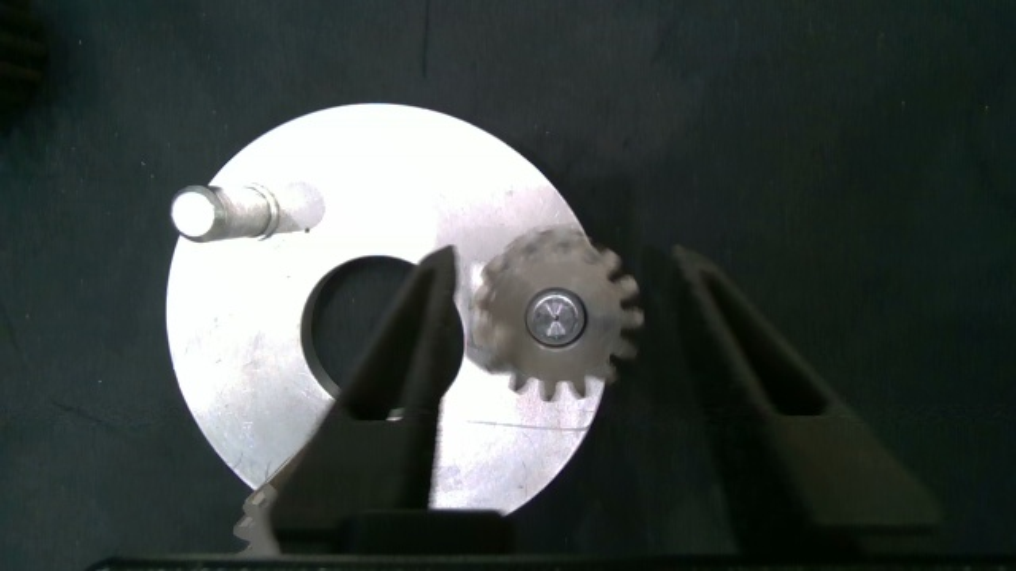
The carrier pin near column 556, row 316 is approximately 1.3 centimetres in width.
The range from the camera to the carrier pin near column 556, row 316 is 11.4 centimetres.
